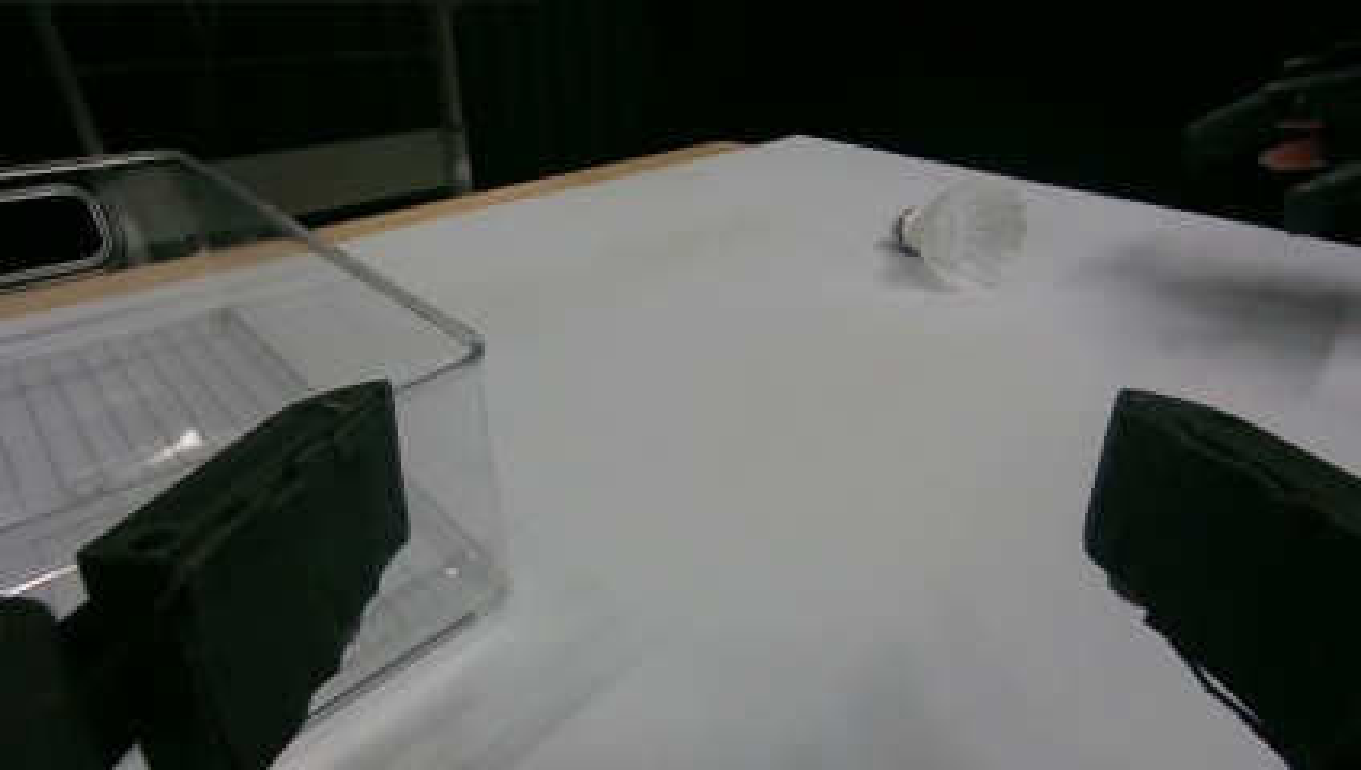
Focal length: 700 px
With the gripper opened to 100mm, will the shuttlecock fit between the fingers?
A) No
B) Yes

B

